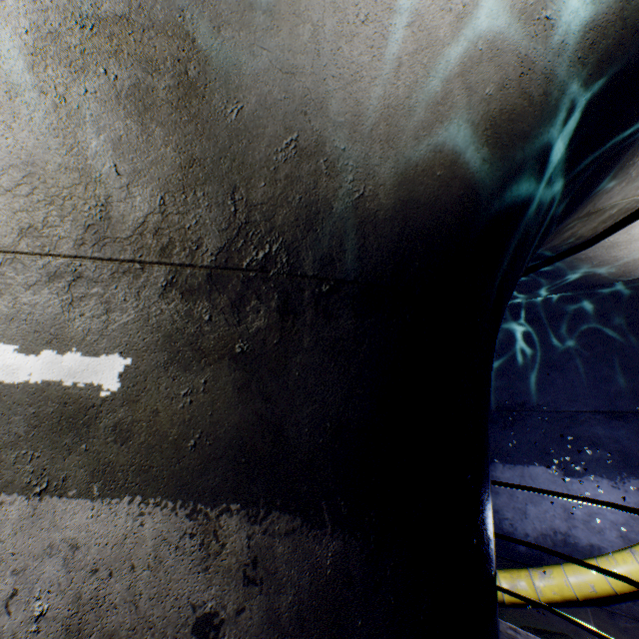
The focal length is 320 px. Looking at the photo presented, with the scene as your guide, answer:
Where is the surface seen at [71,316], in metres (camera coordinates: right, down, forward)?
(-1.02, -0.01, 1.31)

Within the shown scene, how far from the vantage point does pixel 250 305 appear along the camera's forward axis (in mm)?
1326

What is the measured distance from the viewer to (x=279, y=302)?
133 cm

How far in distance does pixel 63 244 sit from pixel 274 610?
162 centimetres

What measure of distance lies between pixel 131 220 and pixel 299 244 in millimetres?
714

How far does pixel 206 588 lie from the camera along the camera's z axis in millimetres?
1079

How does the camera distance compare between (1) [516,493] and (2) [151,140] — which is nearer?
(2) [151,140]

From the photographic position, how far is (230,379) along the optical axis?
1.27 m

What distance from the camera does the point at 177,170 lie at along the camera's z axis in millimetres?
1335

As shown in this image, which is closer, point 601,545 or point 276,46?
point 276,46

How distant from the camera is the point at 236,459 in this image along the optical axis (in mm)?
1193

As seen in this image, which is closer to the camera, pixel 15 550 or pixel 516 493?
pixel 15 550

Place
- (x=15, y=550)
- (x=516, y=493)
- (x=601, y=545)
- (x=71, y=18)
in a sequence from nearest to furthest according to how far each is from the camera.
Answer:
1. (x=15, y=550)
2. (x=71, y=18)
3. (x=601, y=545)
4. (x=516, y=493)

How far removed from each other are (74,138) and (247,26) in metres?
0.83

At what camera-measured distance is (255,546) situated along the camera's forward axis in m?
1.12

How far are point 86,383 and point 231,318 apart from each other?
61cm

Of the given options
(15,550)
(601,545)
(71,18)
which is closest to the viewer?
(15,550)

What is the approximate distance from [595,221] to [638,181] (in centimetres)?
58

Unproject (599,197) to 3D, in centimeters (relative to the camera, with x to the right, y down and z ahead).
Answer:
(225, -98, 256)

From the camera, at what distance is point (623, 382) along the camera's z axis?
500 centimetres

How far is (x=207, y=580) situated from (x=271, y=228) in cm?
131

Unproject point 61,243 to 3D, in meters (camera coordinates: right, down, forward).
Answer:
(-1.09, -0.32, 1.35)

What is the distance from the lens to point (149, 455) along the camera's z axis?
119 cm
